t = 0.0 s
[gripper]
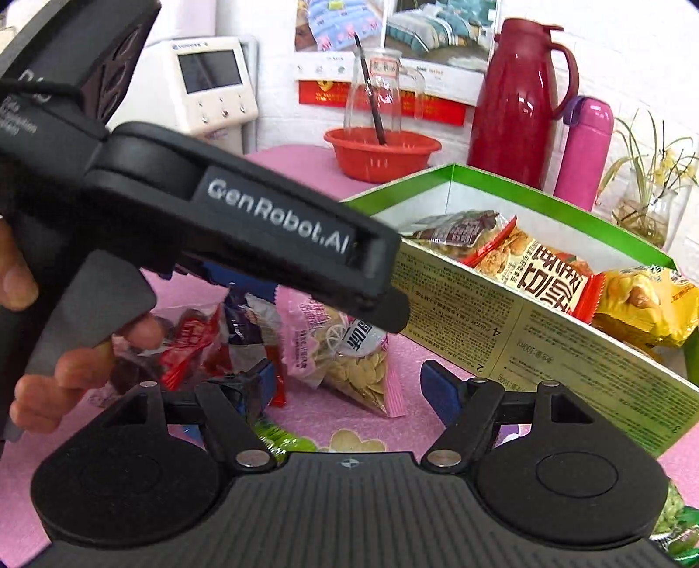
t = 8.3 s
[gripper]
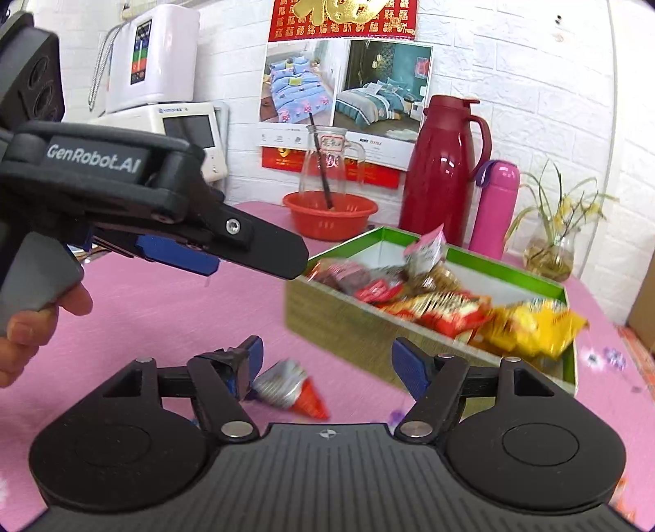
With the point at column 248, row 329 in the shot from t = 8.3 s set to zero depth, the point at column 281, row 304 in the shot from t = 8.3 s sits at 5cm.
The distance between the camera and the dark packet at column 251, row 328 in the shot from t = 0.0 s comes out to 17cm.
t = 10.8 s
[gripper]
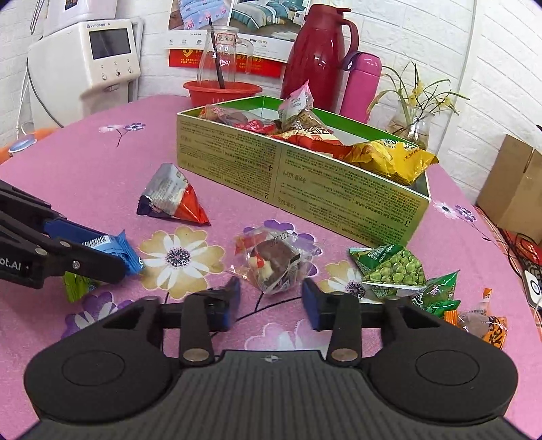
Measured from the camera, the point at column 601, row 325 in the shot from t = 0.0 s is 16cm away.
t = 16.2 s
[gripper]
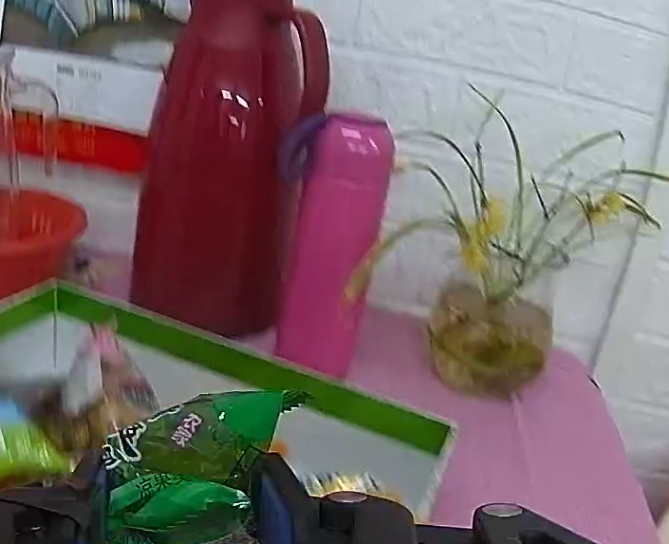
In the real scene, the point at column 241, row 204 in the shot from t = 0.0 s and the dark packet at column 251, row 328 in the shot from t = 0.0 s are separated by 11cm, point to point.
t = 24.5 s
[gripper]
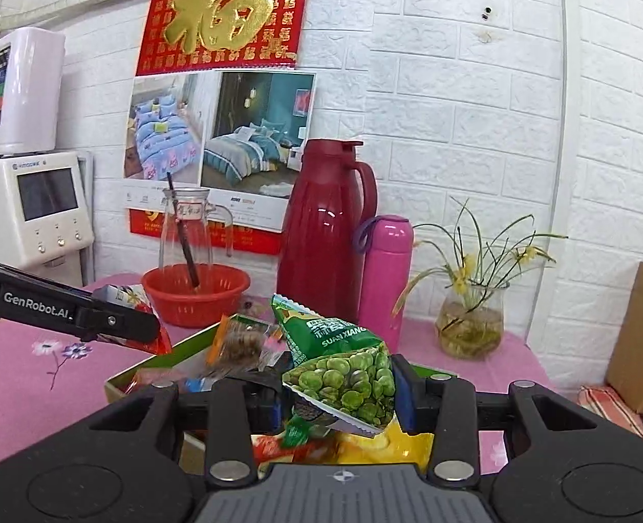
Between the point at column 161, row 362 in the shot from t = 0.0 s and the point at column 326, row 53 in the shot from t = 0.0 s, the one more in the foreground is the point at column 161, row 362 in the shot from t = 0.0 s.
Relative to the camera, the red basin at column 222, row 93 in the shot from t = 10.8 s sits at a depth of 46cm.
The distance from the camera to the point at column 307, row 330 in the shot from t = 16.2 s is 53cm.
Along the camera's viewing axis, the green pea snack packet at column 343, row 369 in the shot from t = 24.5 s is 12cm out.
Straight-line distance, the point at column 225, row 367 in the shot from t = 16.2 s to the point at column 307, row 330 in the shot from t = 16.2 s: 12cm.
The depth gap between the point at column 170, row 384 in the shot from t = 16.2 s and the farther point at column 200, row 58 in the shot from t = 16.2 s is 10cm.
